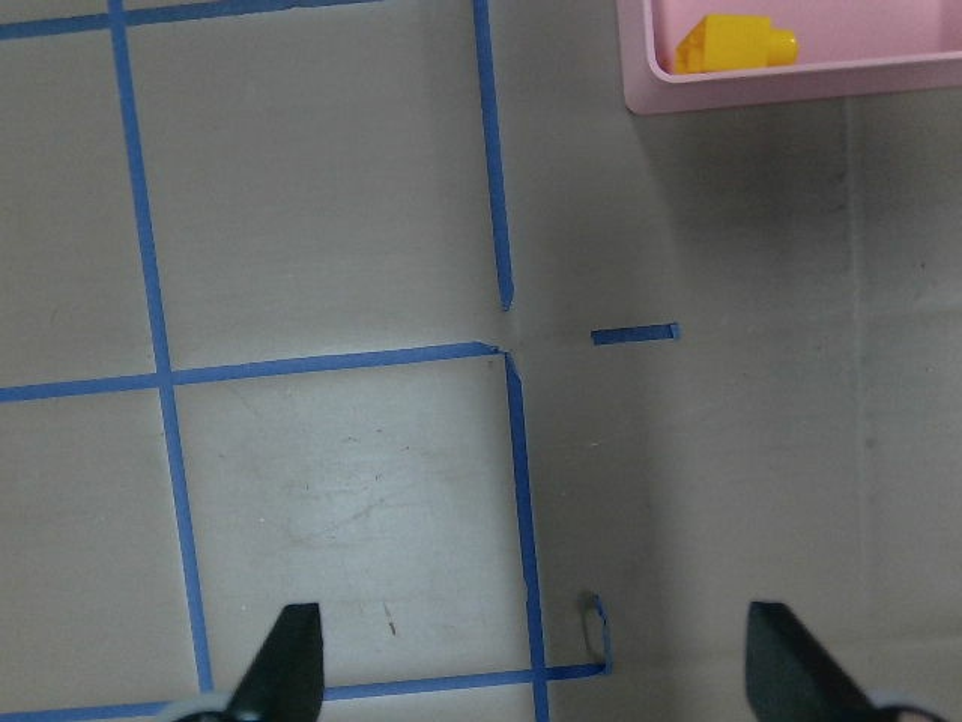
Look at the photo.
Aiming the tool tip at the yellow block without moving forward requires 0.125 meters right and 0.216 meters up.
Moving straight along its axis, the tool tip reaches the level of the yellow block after 0.262 meters.
